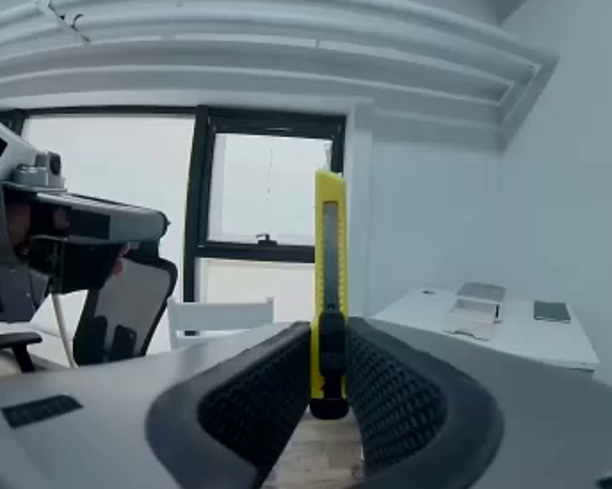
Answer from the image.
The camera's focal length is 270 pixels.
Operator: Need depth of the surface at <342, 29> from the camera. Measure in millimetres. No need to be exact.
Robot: approx. 963 mm
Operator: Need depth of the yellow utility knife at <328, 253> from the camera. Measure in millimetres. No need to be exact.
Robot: approx. 112 mm
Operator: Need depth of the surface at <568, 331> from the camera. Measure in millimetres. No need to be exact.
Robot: approx. 732 mm
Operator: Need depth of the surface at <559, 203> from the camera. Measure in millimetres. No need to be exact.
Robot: approx. 1004 mm
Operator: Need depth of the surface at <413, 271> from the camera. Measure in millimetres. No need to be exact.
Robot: approx. 1483 mm
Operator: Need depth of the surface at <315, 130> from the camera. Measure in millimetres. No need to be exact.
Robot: approx. 1588 mm
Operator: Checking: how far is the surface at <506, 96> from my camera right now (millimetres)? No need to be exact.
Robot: approx. 1282 mm
